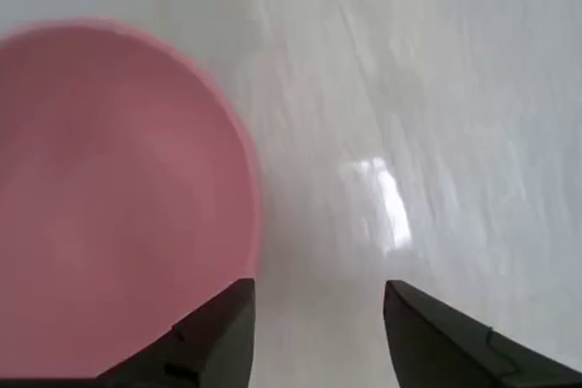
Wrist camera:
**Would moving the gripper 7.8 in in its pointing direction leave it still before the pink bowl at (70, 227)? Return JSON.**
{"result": false}

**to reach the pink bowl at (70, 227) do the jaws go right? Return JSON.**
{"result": false}

